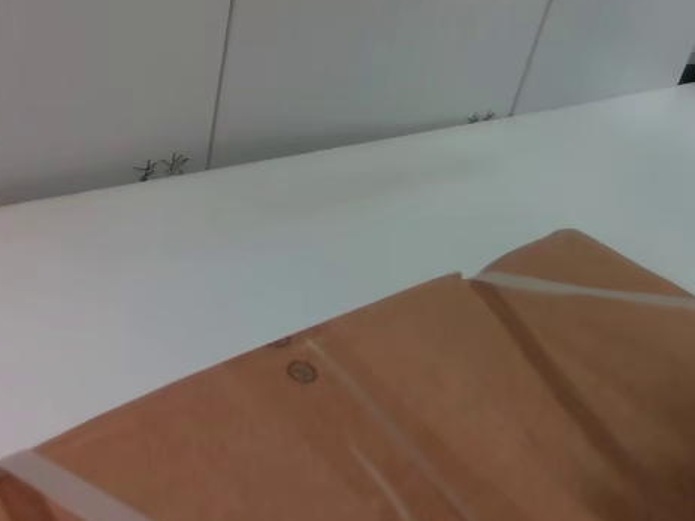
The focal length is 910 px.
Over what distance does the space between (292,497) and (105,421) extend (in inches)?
4.04

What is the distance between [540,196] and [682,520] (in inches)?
15.24

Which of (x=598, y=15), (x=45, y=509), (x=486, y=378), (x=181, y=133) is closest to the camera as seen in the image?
(x=45, y=509)

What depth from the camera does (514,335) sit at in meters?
0.60

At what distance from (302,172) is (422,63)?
18.2cm

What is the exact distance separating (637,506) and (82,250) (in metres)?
0.37

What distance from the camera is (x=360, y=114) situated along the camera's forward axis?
0.84 metres

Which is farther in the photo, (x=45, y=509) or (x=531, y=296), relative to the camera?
(x=531, y=296)

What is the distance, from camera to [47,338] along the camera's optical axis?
51.1 centimetres

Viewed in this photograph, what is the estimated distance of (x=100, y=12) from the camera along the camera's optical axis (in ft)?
2.01

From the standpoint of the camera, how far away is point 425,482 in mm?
462

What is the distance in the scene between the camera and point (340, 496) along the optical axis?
1.452 feet

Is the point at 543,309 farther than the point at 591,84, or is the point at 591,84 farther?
the point at 591,84

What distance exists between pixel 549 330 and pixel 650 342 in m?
0.07

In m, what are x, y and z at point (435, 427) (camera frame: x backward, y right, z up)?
(-0.500, 0.048, -0.092)

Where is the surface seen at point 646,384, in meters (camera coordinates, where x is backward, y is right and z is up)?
(-0.578, 0.190, -0.079)

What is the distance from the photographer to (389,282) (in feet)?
2.08

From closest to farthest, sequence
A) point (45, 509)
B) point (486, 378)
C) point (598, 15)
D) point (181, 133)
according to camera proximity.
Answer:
point (45, 509) < point (486, 378) < point (181, 133) < point (598, 15)

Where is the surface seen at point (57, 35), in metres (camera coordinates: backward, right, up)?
(-0.601, -0.189, 0.147)

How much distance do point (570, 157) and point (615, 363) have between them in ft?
1.23

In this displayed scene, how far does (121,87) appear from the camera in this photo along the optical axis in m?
0.66

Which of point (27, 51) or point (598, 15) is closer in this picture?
point (27, 51)

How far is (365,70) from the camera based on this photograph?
80.8 centimetres
